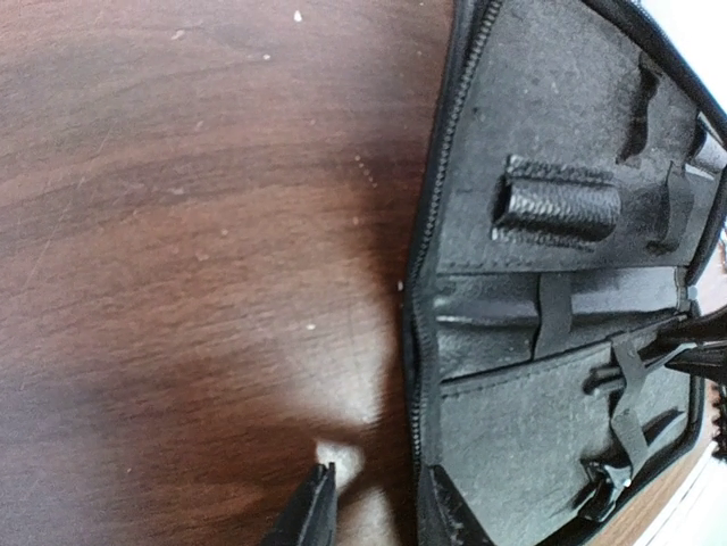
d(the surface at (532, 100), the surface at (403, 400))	0.091 m.
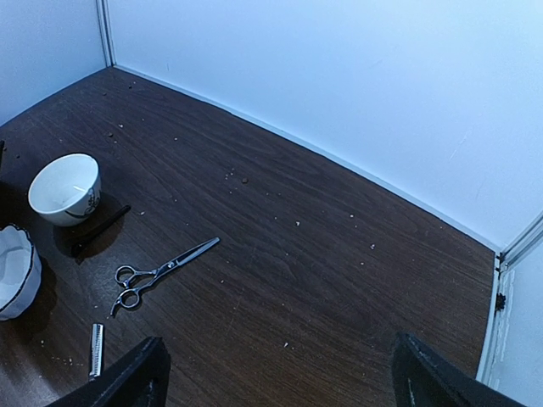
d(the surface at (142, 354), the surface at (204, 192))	0.364 m.
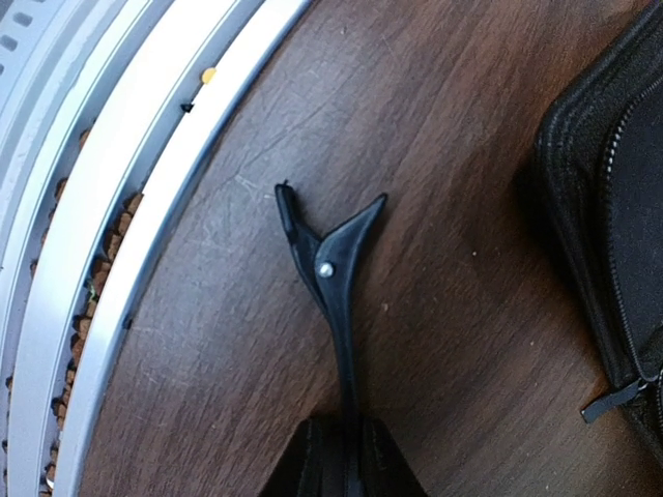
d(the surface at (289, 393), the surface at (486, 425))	0.063 m.
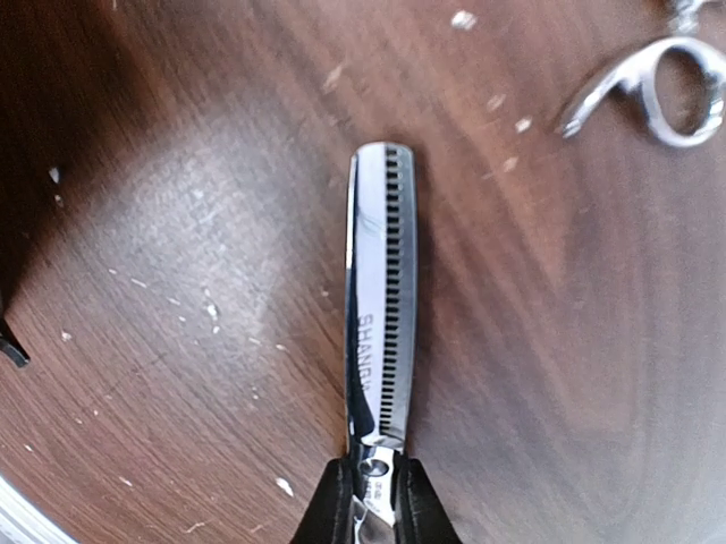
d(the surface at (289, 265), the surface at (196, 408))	0.050 m.
